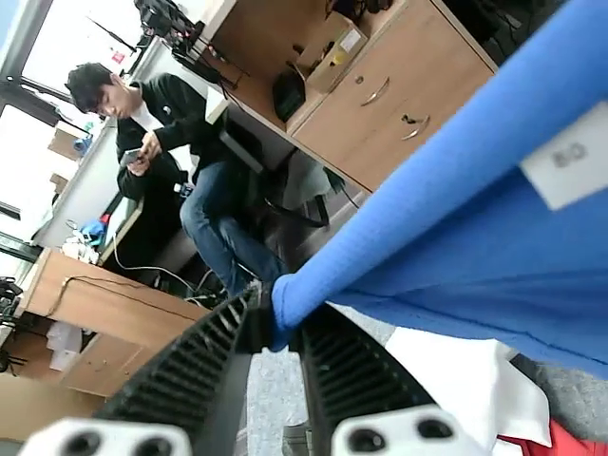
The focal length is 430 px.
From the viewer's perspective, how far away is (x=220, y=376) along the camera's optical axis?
0.092 metres

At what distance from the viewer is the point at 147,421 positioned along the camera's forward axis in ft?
0.261

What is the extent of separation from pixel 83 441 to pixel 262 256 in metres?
1.766

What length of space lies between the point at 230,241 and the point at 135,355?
2.791 feet

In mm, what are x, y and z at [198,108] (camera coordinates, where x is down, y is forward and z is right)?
(-517, 1965, -427)

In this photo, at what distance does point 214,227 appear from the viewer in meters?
1.828

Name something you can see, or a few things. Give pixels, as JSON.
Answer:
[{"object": "white label", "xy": [565, 161]}, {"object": "blue shirt", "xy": [474, 238]}]

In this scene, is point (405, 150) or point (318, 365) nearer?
point (318, 365)

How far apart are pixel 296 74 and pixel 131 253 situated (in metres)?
1.521

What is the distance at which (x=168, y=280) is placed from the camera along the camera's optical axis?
2.600m

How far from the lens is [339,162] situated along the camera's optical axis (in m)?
1.477

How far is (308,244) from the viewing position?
213.6 centimetres

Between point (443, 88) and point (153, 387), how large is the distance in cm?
137.9

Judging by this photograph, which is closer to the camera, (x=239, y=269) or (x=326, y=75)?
(x=326, y=75)

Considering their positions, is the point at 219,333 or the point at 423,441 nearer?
the point at 423,441

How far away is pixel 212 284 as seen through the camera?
8.296 ft

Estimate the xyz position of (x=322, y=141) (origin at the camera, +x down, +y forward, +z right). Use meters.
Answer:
(-0.267, 1.414, 0.100)

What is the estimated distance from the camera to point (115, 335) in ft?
6.641
